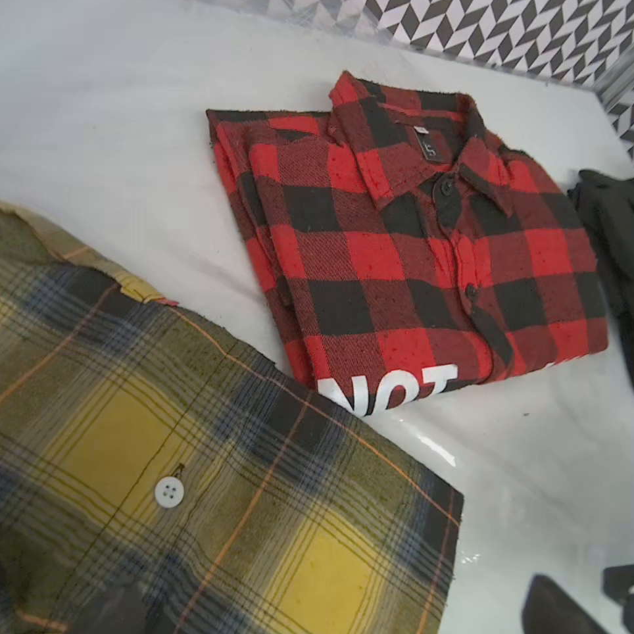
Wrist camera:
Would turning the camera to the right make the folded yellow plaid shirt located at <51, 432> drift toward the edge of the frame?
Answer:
yes
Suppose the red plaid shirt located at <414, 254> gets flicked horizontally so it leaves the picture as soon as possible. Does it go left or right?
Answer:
right
